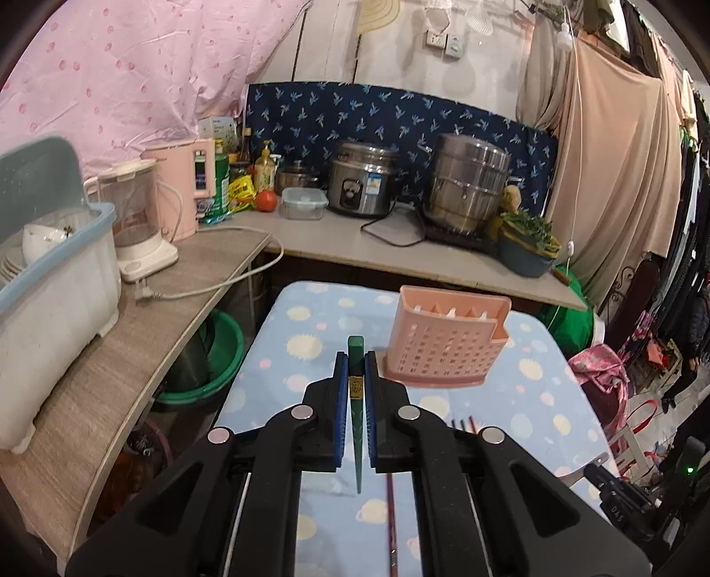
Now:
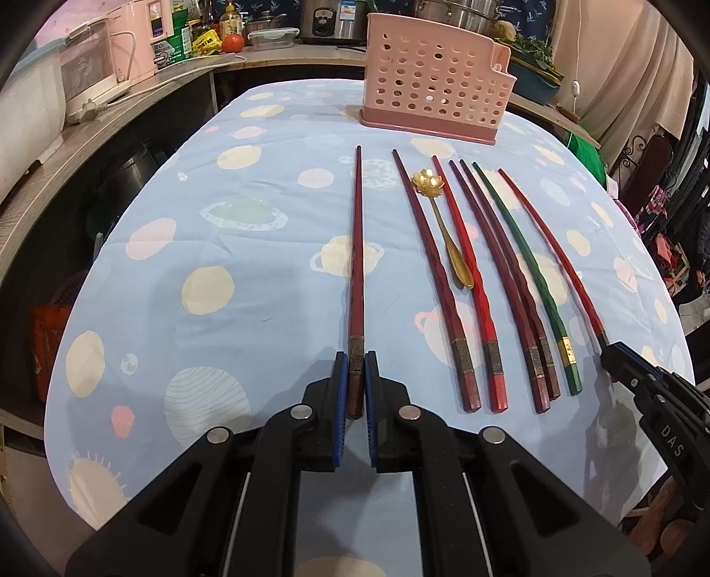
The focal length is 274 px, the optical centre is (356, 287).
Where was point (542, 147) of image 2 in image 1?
[526, 359]
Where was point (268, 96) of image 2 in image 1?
[306, 317]
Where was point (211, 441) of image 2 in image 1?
on the gripper
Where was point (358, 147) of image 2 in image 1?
hidden
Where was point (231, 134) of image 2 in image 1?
[285, 381]
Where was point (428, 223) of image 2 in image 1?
hidden
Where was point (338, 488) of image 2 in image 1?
out of view
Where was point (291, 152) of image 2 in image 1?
hidden
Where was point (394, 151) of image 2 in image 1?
hidden
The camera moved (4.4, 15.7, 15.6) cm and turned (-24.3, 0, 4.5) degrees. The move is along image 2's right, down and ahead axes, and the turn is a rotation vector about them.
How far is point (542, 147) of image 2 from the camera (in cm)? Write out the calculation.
In image 1: (526, 359)
Lens distortion: too large to triangulate
Depth ≈ 34.5 cm
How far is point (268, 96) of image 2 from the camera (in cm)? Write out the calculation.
In image 1: (306, 317)
Lens distortion: too large to triangulate
Depth ≈ 35.2 cm
